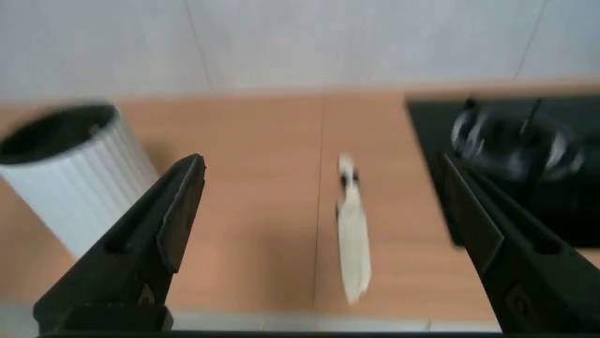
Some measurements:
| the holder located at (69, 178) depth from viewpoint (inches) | 13.0 |
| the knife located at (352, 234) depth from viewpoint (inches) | 17.7 |
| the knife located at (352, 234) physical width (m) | 0.043 |
